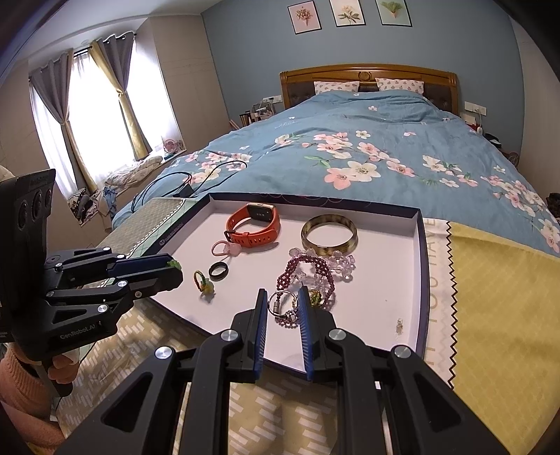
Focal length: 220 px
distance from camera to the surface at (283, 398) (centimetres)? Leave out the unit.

12.2

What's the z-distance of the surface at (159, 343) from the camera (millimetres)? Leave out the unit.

169

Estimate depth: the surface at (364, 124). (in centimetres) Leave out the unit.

81.5

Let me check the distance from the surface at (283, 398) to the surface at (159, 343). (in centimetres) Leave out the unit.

13.0

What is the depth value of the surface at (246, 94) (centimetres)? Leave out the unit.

219.9

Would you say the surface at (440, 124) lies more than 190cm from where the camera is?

no

